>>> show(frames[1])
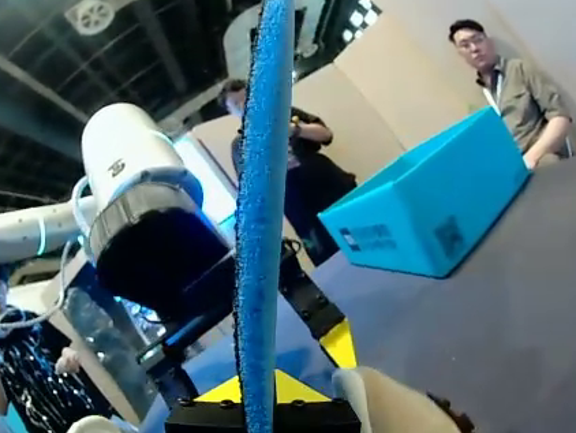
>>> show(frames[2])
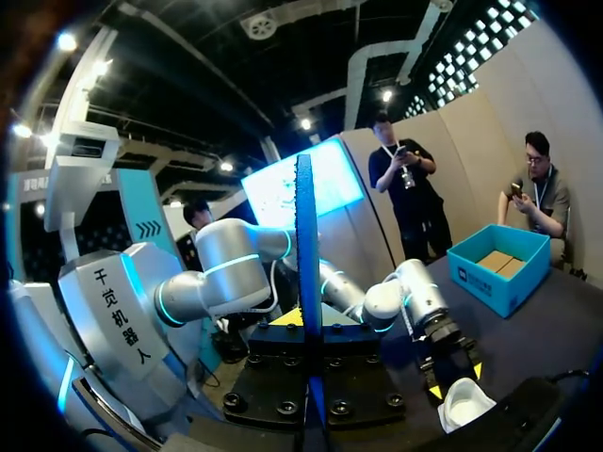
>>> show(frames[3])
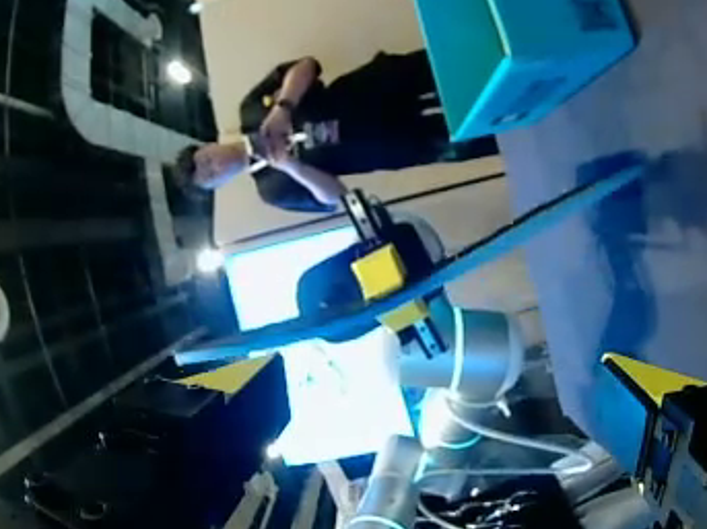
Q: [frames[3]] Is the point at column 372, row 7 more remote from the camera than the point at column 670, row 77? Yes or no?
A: Yes
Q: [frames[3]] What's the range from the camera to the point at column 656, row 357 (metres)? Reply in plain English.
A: The camera is separated from the point at column 656, row 357 by 0.45 meters.
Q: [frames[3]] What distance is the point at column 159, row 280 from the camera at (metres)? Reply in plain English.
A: The scene depth at the point at column 159, row 280 is 5.16 meters.
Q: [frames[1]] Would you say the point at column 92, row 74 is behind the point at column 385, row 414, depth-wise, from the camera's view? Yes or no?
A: Yes
